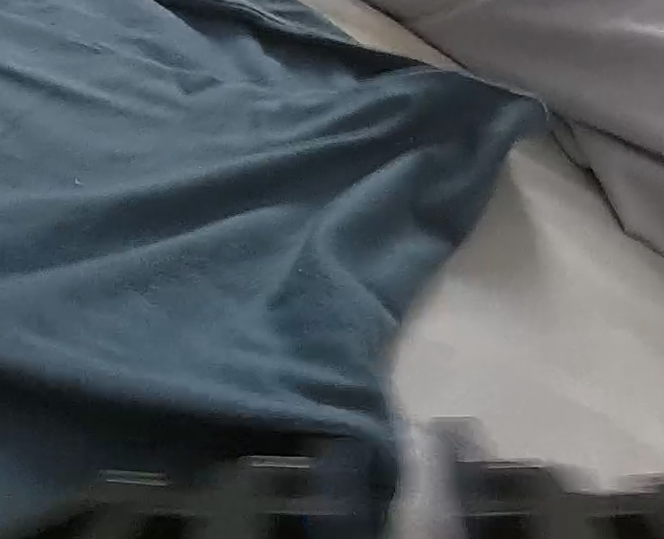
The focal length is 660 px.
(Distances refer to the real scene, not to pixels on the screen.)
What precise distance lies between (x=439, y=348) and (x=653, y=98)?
0.20 metres

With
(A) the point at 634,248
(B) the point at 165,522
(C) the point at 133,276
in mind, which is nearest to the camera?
(B) the point at 165,522

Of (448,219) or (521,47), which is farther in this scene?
(521,47)

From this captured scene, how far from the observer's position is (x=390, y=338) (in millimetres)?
186

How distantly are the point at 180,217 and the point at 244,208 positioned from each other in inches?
0.88

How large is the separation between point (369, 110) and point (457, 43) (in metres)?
0.14

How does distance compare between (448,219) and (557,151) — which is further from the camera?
(557,151)

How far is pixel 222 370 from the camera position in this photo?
15.9 cm

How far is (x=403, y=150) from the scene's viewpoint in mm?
250

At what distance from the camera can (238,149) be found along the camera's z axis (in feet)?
0.79

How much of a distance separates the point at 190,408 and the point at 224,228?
2.35 inches

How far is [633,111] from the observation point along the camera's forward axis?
313 millimetres

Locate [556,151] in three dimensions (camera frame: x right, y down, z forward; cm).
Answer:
(12.0, -6.4, 34.7)

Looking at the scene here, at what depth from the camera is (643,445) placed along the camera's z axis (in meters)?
0.22

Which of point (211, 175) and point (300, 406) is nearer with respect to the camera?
point (300, 406)

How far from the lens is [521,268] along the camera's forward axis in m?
0.26

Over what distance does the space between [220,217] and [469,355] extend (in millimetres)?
91

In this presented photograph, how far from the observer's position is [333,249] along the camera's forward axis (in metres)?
0.20

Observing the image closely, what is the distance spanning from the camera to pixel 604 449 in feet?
0.68

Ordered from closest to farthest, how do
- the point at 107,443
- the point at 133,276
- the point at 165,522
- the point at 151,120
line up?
the point at 165,522, the point at 107,443, the point at 133,276, the point at 151,120

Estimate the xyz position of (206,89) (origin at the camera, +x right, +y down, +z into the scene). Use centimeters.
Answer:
(-5.2, -7.3, 26.6)

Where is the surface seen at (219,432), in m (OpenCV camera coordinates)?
(-0.026, 0.038, 0.152)
